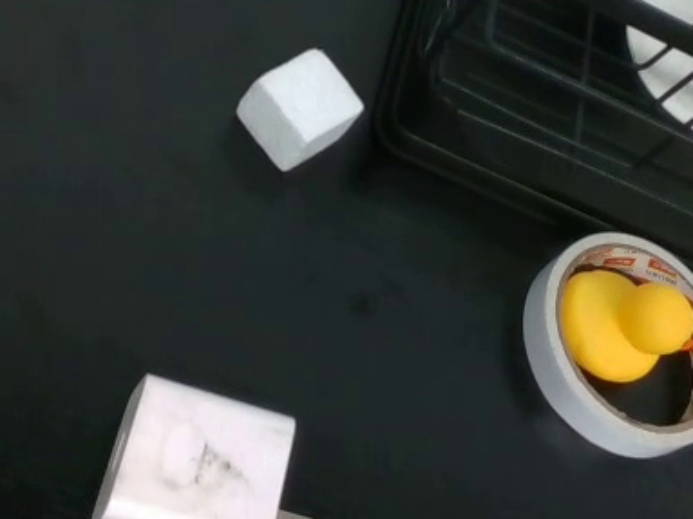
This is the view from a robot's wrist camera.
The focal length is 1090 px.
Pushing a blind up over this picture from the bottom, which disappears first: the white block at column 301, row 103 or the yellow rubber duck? The yellow rubber duck.
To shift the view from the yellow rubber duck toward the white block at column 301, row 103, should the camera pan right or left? Left.
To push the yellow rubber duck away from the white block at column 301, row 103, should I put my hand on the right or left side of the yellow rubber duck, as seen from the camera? Left.
